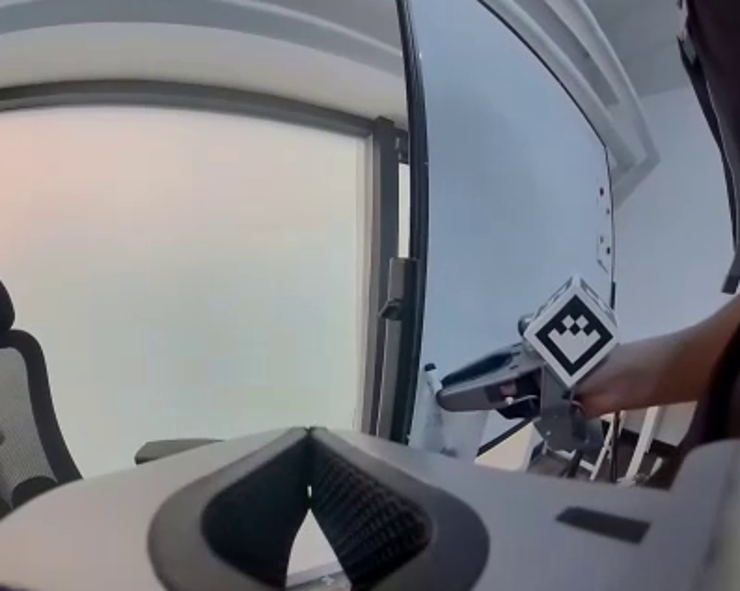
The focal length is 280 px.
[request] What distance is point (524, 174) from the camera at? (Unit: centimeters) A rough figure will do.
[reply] Depth: 48 cm.
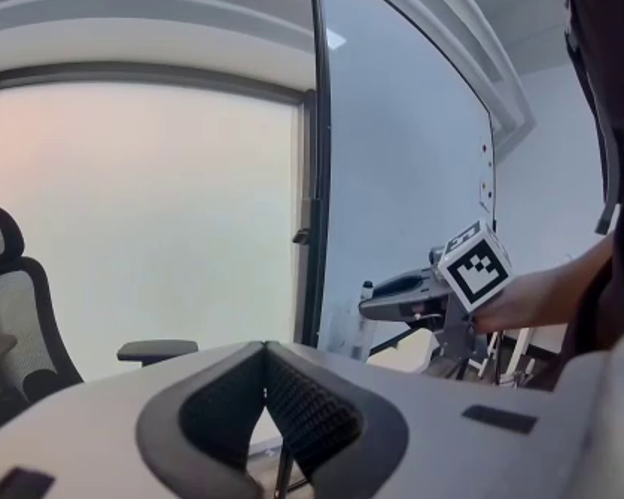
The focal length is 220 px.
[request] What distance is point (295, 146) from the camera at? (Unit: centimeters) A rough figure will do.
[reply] Depth: 108 cm.
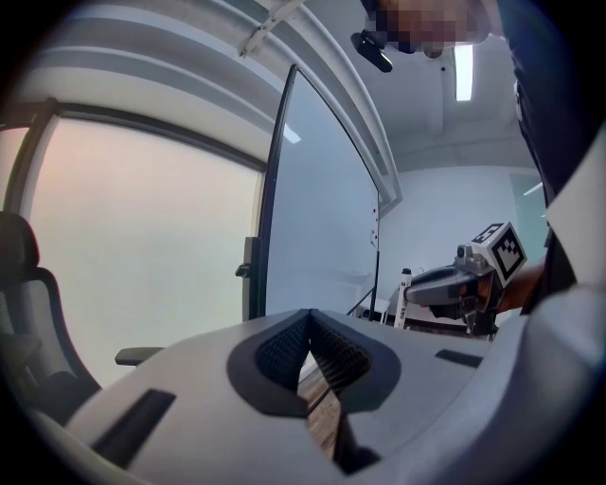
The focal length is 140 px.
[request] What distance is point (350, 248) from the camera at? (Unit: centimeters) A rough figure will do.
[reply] Depth: 61 cm.
